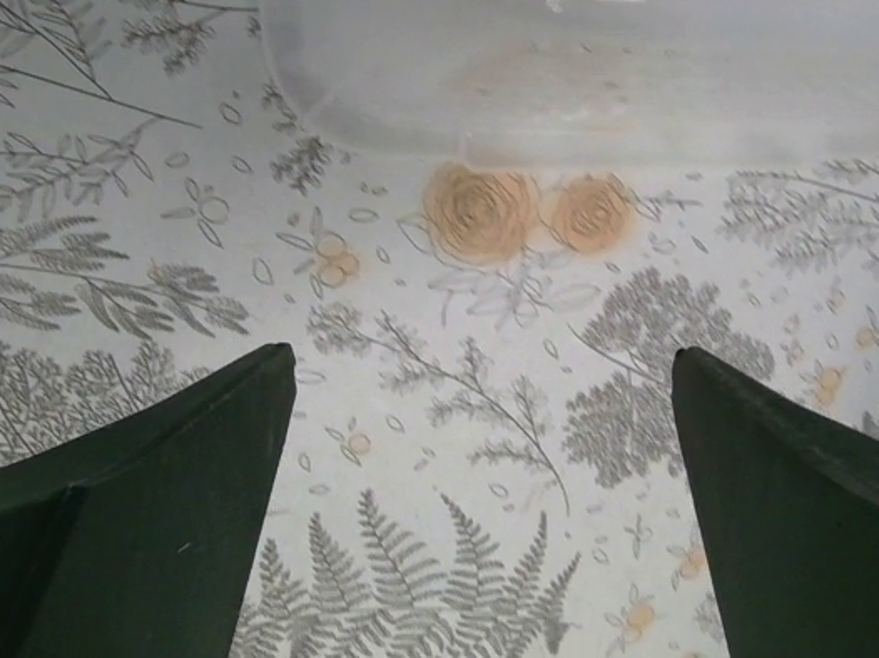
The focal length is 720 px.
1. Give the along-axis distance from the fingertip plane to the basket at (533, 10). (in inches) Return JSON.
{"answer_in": 1.5}
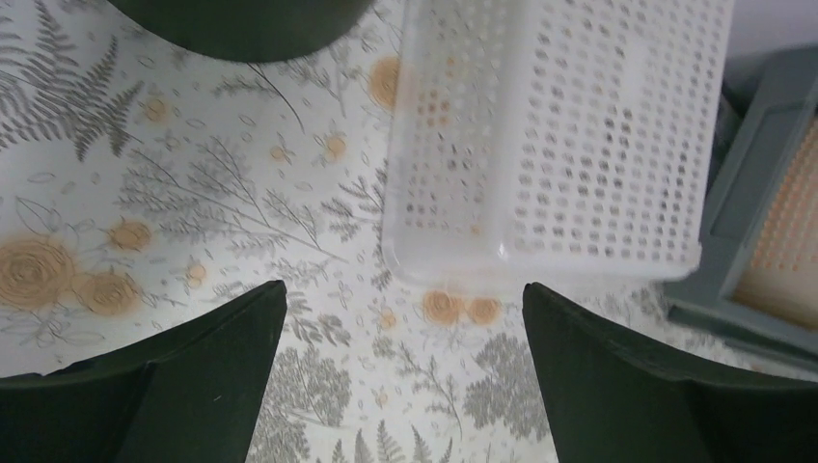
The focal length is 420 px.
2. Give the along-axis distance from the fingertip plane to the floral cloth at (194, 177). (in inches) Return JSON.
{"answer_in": 4.8}
